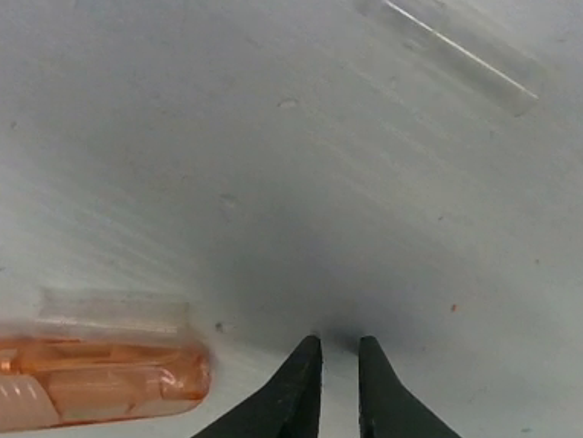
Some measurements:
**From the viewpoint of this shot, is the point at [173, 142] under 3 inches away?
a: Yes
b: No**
b: No

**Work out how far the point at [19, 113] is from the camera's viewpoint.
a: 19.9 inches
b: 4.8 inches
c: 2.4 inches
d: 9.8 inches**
b: 4.8 inches

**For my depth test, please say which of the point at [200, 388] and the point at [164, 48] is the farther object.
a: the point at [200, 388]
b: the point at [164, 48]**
a: the point at [200, 388]

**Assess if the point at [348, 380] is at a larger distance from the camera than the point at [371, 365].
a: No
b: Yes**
b: Yes

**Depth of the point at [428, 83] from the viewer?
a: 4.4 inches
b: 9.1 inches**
a: 4.4 inches

